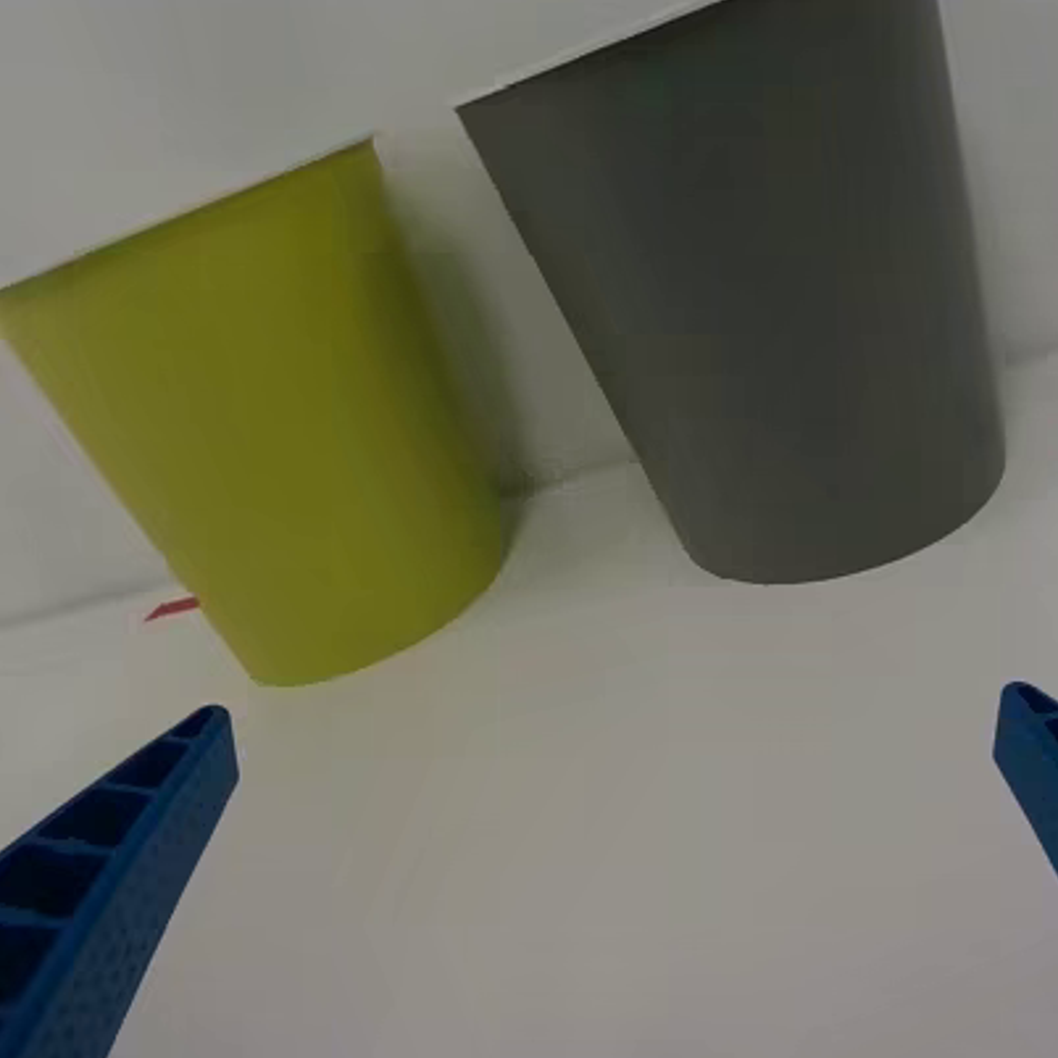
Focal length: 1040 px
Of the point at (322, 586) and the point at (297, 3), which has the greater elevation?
the point at (297, 3)
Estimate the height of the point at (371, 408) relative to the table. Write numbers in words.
twelve centimetres
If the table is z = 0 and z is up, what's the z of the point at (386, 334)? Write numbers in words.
fourteen centimetres
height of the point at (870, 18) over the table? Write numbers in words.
twenty centimetres
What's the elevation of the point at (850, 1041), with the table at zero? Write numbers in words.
zero centimetres
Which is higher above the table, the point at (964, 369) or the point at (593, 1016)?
the point at (964, 369)
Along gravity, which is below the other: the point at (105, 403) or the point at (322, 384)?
the point at (322, 384)
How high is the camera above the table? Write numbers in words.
twenty-three centimetres
